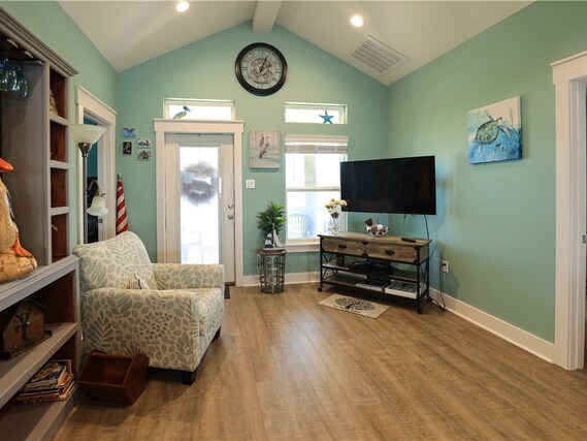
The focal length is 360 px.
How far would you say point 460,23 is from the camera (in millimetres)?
3099

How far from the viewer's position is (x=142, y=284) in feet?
8.03

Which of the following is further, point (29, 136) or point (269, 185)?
point (269, 185)

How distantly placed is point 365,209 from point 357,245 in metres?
0.47

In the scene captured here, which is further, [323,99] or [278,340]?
[323,99]

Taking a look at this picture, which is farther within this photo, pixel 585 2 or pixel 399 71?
pixel 399 71

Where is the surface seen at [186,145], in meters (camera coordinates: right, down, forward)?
(-1.27, -0.90, 4.35)

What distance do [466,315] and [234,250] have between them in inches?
105

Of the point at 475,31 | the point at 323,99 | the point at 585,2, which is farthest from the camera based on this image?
the point at 323,99

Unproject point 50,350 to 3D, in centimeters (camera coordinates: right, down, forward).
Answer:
(-116, 62, 176)

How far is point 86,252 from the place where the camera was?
2.27m

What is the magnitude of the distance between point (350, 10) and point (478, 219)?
237 cm

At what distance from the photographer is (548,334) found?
2494 mm

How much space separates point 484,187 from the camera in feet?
10.1

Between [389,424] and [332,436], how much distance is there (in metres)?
0.31

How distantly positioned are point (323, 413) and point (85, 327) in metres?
1.54

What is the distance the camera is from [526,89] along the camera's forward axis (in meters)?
2.62

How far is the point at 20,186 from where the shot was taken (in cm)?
176

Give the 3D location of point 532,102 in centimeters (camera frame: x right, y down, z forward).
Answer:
(174, -85, 257)

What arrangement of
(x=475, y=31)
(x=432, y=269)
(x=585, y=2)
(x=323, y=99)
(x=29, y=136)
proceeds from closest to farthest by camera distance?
(x=29, y=136)
(x=585, y=2)
(x=475, y=31)
(x=432, y=269)
(x=323, y=99)

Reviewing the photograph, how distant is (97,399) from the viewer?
2.04m

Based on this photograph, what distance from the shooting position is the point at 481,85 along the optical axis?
121 inches

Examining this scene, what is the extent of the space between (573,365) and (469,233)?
128 cm
